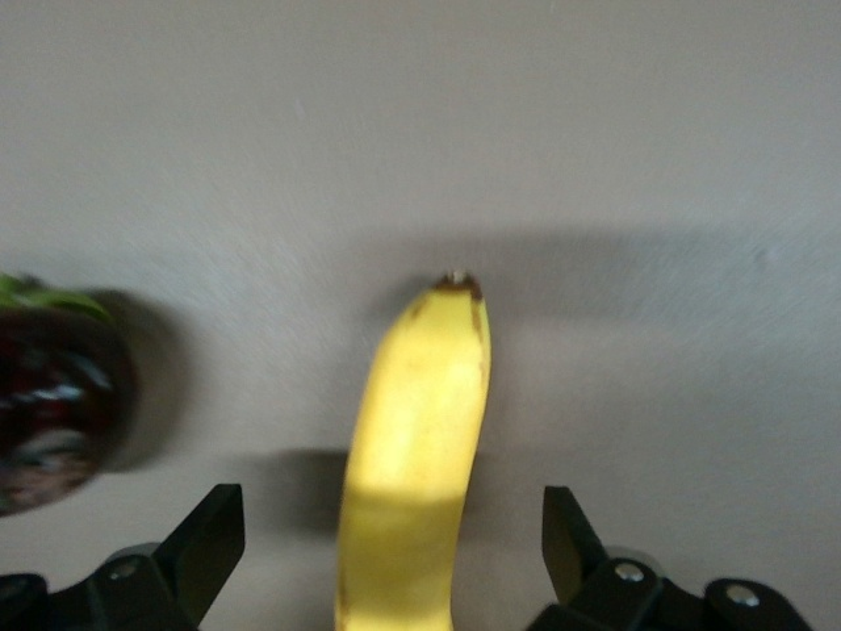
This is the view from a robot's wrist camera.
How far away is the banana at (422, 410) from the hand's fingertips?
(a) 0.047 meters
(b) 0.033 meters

a

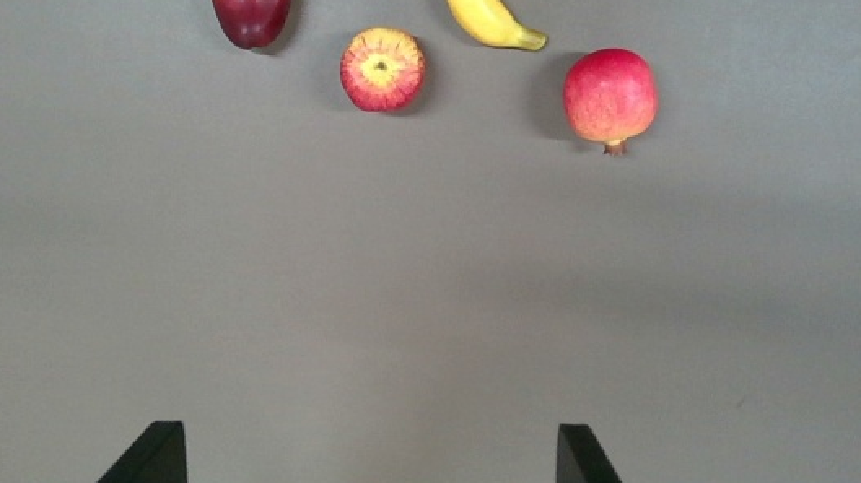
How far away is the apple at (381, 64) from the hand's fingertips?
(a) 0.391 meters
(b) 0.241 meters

a

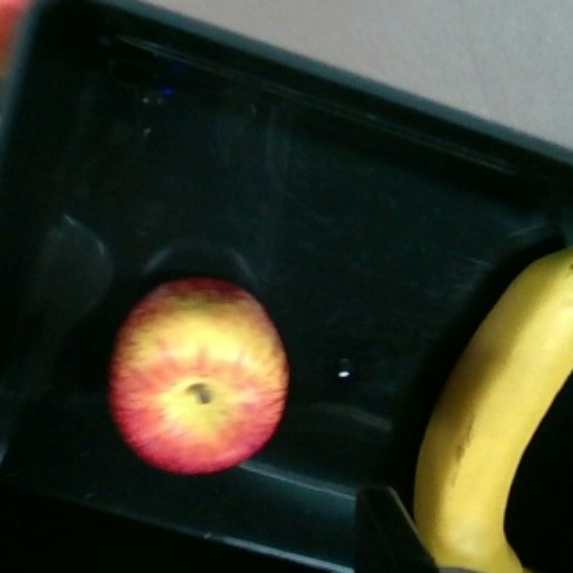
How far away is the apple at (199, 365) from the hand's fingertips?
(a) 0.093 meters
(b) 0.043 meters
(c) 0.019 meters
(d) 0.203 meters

a

